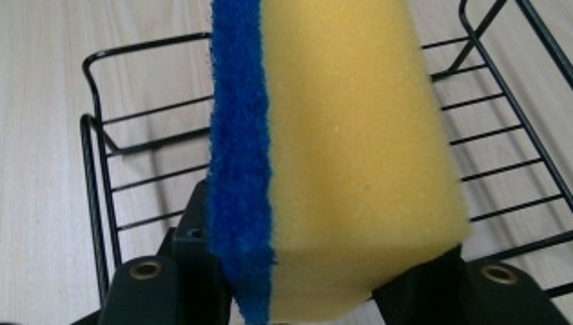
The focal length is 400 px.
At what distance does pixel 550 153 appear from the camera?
0.227 metres

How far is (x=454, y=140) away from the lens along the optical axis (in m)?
0.225

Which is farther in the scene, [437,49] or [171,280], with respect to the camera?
[437,49]

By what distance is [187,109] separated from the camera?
0.226 metres

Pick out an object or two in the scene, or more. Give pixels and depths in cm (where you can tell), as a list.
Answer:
- black wire rack (512, 166)
- yellow sponge (347, 140): 6.0 cm

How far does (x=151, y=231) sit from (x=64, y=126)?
85 millimetres

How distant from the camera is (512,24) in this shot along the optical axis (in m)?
0.259

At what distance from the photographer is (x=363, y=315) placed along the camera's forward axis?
0.186m

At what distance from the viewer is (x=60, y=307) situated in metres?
0.180

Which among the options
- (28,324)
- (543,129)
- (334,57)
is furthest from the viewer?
(543,129)

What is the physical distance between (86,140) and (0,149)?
85 millimetres

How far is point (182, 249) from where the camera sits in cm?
7.2

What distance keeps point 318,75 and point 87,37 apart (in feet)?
0.769

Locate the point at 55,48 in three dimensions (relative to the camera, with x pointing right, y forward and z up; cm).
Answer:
(-14.6, 24.1, 7.2)

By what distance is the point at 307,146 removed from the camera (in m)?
0.059

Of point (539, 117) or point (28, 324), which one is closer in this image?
point (28, 324)

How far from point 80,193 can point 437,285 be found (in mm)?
191

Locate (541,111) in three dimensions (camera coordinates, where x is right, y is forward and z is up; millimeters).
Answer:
(145, 236, 29)
